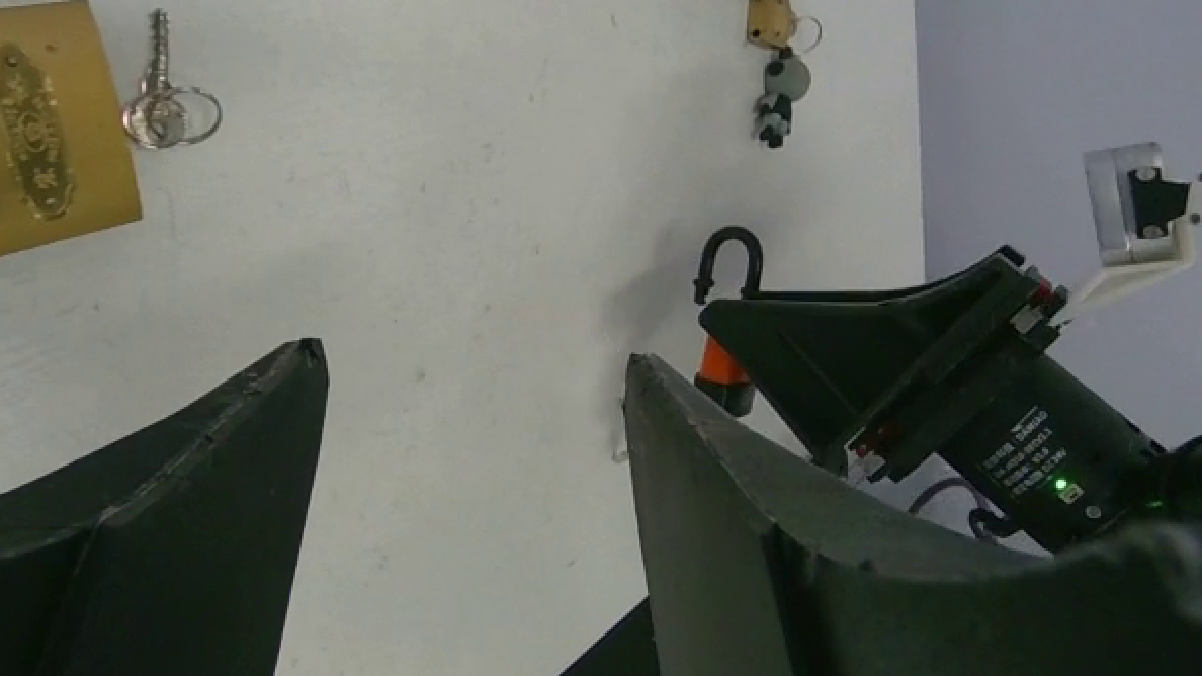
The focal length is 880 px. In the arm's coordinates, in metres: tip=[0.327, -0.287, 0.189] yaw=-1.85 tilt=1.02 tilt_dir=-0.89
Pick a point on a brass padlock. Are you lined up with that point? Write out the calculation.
Brass padlock: at (9, 67)
Where the gripper would land if it went straight down: (108, 271)
Gap right in the picture ≈ -0.031 m
Gap up in the picture ≈ 0.061 m
Picture right, in the arm's axes = (cos(yaw), sin(yaw)) = (cos(-1.85), sin(-1.85)) = (-0.276, -0.961)
Picture up, in the arm's axes = (-sin(yaw), cos(yaw)) = (0.961, -0.276)
Move = gap right × picture right + gap up × picture up = -0.031 × (-0.276, -0.961) + 0.061 × (0.961, -0.276) = (0.067, 0.013) m
Target = tip + move = (0.327, -0.287) + (0.067, 0.013) = (0.394, -0.274) m
Distance to move = √(0.067² + 0.013²) = 0.068 m
Lined up (within 0.02 m)? 0.068 ≥ 0.02, so no
